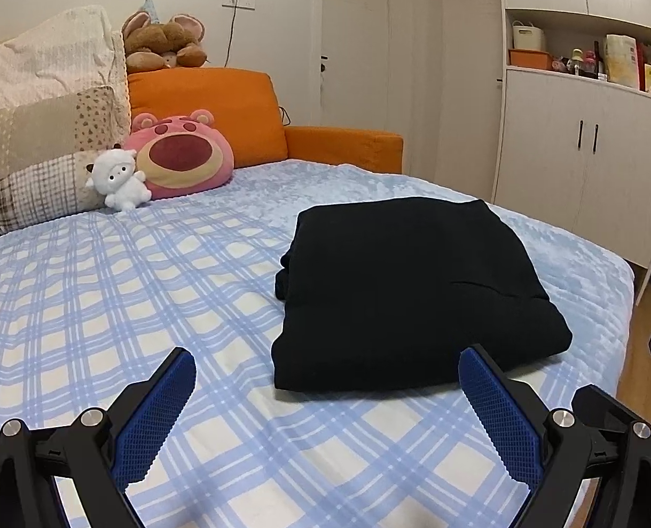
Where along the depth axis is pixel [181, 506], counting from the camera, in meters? Approximately 0.132 meters.
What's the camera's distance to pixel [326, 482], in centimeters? Approximately 15.7 centimeters.
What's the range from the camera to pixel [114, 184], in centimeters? Approximately 67.4 centimeters.
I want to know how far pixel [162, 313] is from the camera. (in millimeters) Approximately 301 millimeters.
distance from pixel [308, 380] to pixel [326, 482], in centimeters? Approximately 7.0 centimeters.
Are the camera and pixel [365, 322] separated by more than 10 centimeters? Yes.
